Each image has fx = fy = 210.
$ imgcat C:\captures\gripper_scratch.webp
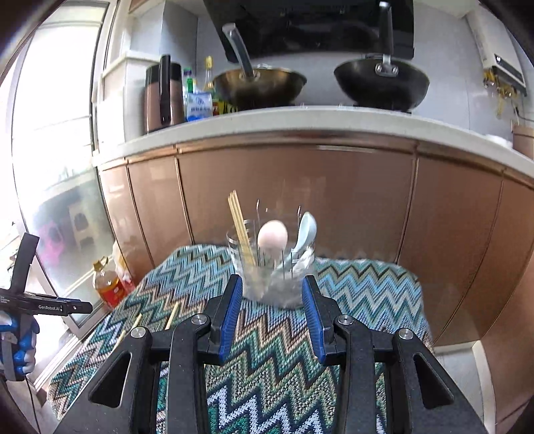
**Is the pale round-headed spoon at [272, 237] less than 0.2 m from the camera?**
No.

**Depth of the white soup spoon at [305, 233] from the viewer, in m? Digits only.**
0.31

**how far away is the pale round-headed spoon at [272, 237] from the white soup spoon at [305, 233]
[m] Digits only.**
0.05

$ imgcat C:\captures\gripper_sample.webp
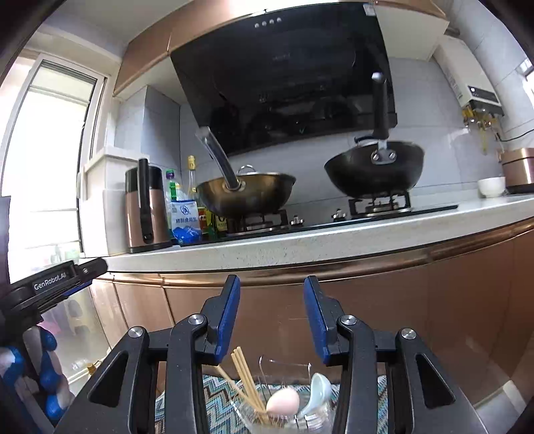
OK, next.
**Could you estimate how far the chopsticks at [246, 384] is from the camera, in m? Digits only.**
0.25

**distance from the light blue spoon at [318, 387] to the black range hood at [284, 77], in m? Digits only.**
0.88

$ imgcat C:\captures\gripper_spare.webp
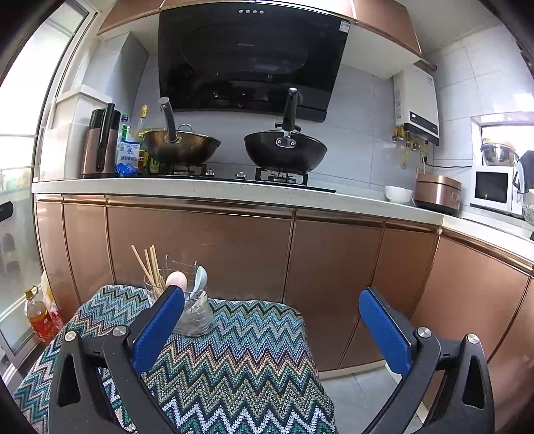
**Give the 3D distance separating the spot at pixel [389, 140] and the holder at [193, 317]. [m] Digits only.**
1.39

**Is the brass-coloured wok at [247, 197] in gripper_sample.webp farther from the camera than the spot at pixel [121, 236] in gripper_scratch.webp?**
No.

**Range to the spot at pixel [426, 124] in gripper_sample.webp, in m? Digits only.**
0.72

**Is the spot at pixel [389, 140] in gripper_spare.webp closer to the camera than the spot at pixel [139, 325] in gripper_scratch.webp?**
No.

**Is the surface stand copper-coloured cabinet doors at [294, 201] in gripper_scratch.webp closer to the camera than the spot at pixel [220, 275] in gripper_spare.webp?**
Yes.

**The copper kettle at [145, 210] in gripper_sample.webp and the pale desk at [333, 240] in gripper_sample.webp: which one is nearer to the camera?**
pale desk

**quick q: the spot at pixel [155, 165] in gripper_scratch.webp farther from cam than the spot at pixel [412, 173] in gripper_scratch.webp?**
Yes.

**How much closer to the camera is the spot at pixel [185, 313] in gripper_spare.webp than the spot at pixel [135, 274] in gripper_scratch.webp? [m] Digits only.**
0.48

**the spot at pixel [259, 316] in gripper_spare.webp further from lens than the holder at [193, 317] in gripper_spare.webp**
Yes.

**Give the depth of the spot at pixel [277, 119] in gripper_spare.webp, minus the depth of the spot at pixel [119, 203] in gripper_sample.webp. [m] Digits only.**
0.47

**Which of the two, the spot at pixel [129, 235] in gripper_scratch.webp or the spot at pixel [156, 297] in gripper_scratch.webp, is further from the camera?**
spot at pixel [129, 235] in gripper_scratch.webp

